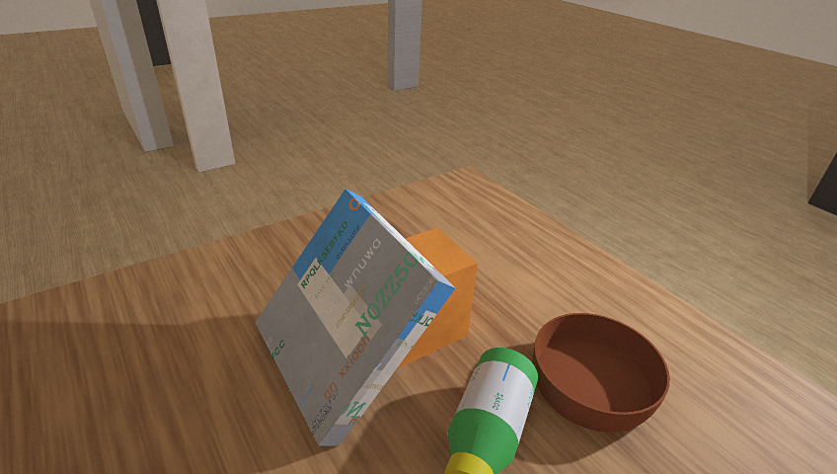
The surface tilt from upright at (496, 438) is 51°.
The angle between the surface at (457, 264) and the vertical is 89°.
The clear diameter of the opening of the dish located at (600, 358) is 4.0 inches.
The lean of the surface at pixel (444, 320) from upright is 0°.
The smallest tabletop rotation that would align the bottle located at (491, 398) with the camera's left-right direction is 66°.
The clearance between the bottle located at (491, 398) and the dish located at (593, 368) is 0.2 inches.
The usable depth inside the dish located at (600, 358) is 1.0 inches.
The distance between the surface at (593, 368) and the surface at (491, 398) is 5.1 inches.
